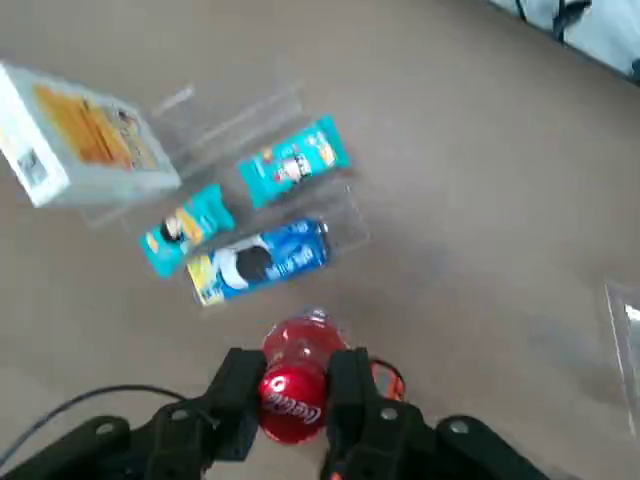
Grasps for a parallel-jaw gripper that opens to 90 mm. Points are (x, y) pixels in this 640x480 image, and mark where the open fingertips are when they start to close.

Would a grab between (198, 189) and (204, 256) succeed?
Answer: Yes

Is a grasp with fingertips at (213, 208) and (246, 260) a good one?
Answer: No

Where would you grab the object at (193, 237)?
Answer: [[178, 206], [209, 252]]

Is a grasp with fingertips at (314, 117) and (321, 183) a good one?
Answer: Yes

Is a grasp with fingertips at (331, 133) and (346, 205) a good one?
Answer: No

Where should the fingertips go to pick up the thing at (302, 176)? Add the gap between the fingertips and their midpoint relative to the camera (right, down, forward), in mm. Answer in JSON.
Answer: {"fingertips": [[282, 137], [308, 192]], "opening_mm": 70, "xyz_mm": [-32, -93, 455]}

